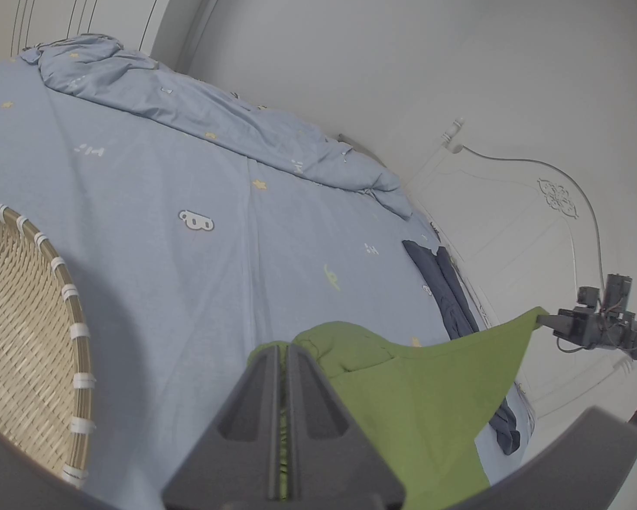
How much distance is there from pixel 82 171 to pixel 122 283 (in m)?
0.197

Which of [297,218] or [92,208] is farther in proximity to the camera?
[297,218]

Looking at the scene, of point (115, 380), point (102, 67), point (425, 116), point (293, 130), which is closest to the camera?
point (115, 380)

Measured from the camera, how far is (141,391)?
5.26 inches

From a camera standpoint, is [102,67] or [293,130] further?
[293,130]

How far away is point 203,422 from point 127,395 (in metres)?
0.068

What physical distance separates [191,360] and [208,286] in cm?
8.7

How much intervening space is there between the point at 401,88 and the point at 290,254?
1.677 metres

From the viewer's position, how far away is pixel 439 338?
1.606 ft

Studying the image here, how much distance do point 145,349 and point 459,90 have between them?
1.846 meters

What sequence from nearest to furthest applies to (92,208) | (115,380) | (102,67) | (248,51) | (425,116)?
(115,380), (92,208), (102,67), (248,51), (425,116)

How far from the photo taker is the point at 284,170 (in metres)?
0.553

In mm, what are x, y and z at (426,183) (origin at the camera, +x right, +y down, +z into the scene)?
(644, -403, 1236)

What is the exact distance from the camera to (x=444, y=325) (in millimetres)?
547

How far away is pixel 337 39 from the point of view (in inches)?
40.06

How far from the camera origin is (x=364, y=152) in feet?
4.912

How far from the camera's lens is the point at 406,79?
4.250 feet

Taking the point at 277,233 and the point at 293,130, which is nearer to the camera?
the point at 277,233

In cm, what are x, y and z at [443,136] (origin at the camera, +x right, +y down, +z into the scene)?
(76.7, -67.7, 115.8)

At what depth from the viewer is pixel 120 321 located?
0.153 meters

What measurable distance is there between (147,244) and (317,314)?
24.0 cm

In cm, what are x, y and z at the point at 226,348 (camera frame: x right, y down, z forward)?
(-9.0, 9.7, 20.8)

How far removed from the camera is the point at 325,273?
386mm
